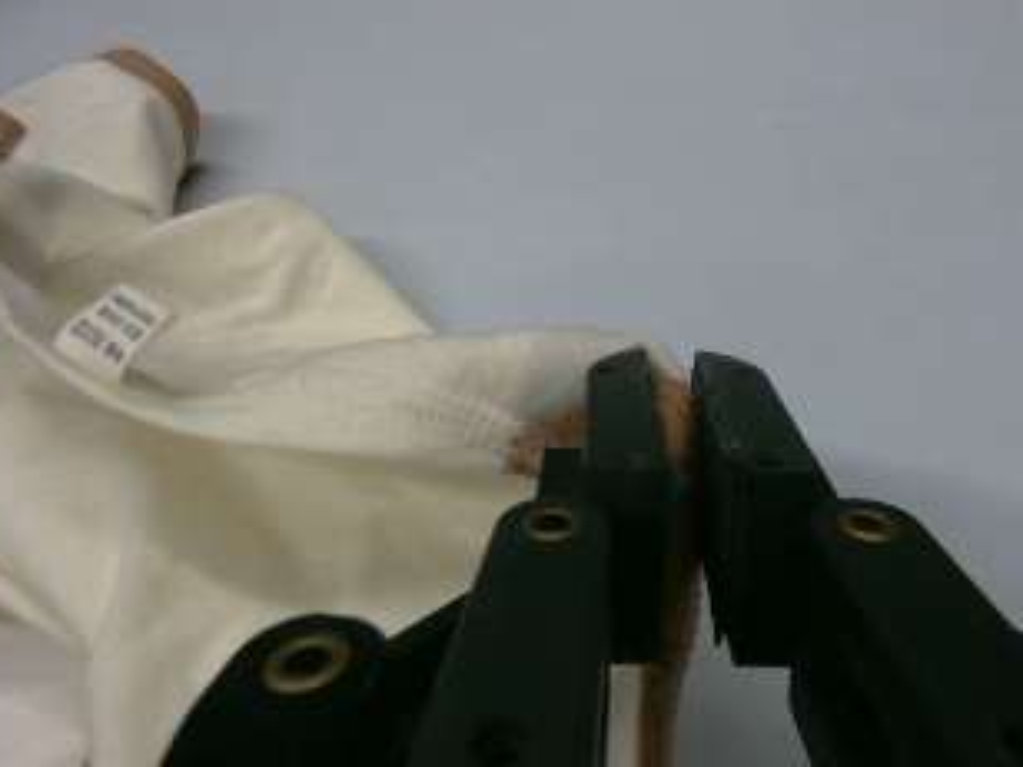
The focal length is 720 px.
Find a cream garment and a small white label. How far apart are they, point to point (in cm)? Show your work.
Cream garment: at (254, 469), depth: about 16.3 cm
Small white label: at (114, 323), depth: about 18.1 cm
Gap in the image plane: about 5.6 cm
Depth gap = 18.1 - 16.3 = 1.8 cm
Total distance = sqrt(gap in the image plane^2 + depth gap^2) = sqrt(5.6^2 + 1.8^2) = 5.9 cm
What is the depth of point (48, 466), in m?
0.155
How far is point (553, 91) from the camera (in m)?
0.278
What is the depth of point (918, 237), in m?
0.215
